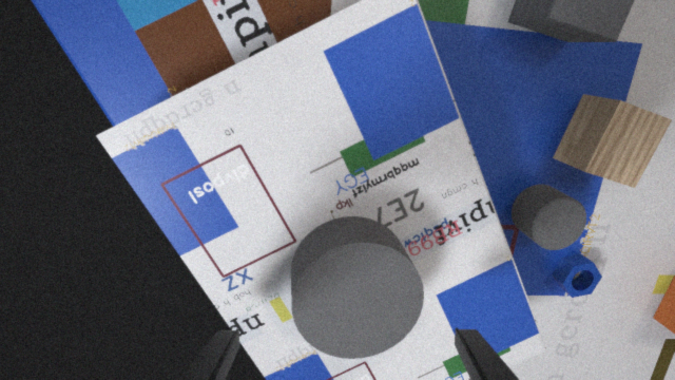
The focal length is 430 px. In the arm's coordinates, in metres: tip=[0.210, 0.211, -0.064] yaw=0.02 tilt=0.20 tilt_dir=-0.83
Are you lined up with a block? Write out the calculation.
Block: at (612, 139)
Going straight down, the gripper lands at: (346, 336)
Gap right in the picture ≈ 0.122 m
Gap up in the picture ≈ 0.063 m
Picture right, in the arm's axes = (cos(yaw), sin(yaw)) = (cos(0.02), sin(0.02)) = (1.000, 0.020)
Picture up, in the arm's axes = (-sin(yaw), cos(yaw)) = (-0.020, 1.000)
Move = gap right × picture right + gap up × picture up = 0.122 × (1.000, 0.020) + 0.063 × (-0.020, 1.000) = (0.121, 0.065) m
Goal = tip + move = (0.210, 0.211) + (0.121, 0.065) = (0.331, 0.276) m
Distance to move = √(0.121² + 0.065²) = 0.137 m
Lined up (within 0.02 m)? 0.137 ≥ 0.02, so no
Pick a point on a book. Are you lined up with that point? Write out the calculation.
Book: at (320, 163)
Going straight down, the gripper lands at: (346, 336)
Gap right in the picture ≈ -0.007 m
Gap up in the picture ≈ 0.062 m
Picture right, in the arm's axes = (cos(yaw), sin(yaw)) = (cos(0.02), sin(0.02)) = (1.000, 0.020)
Picture up, in the arm's axes = (-sin(yaw), cos(yaw)) = (-0.020, 1.000)
Move = gap right × picture right + gap up × picture up = -0.007 × (1.000, 0.020) + 0.062 × (-0.020, 1.000) = (-0.008, 0.062) m
Goal = tip + move = (0.210, 0.211) + (-0.008, 0.062) = (0.202, 0.273) m
Distance to move = √((-0.008)² + 0.062²) = 0.063 m
Lined up (within 0.02 m)? 0.063 ≥ 0.02, so no
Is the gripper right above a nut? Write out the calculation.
Nut: at (582, 280)
Going straight down, the gripper lands at: (346, 336)
Gap right in the picture ≈ 0.138 m
Gap up in the picture ≈ -0.020 m, ignoring height (the point only appears above the landing spot because of the viewpoint)
Picture right, in the arm's axes = (cos(yaw), sin(yaw)) = (cos(0.02), sin(0.02)) = (1.000, 0.020)
Picture up, in the arm's axes = (-sin(yaw), cos(yaw)) = (-0.020, 1.000)
Move = gap right × picture right + gap up × picture up = 0.138 × (1.000, 0.020) + (-0.020) × (-0.020, 1.000) = (0.138, -0.017) m
Goal = tip + move = (0.210, 0.211) + (0.138, -0.017) = (0.348, 0.194) m
Distance to move = √(0.138² + (-0.017)²) = 0.139 m
Lined up (within 0.02 m)? 0.139 ≥ 0.02, so no
